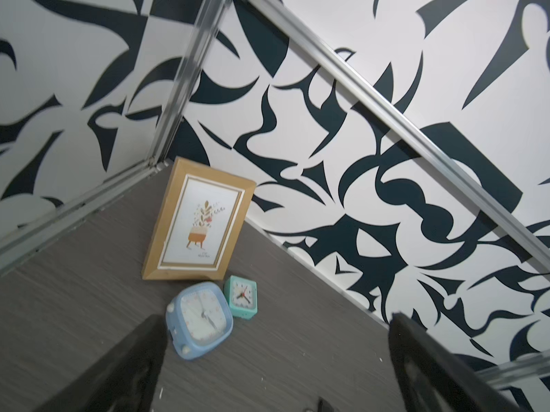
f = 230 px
> Depth estimate for the spot at x=375, y=339, please. (in cm)
64.8 centimeters.
> Which sits closer to the camera, the spot at x=328, y=243 or the spot at x=309, y=39, in this frame?
The spot at x=309, y=39.
> What's the camera depth reading for the spot at x=525, y=22? (in cm)
36.3 centimeters.
> Tell me the distance from the viewpoint to the spot at x=463, y=87. (in cm)
42.2 centimeters.
> From this vantage point, how far off is the spot at x=257, y=373? (in cm)
40.5 centimeters.
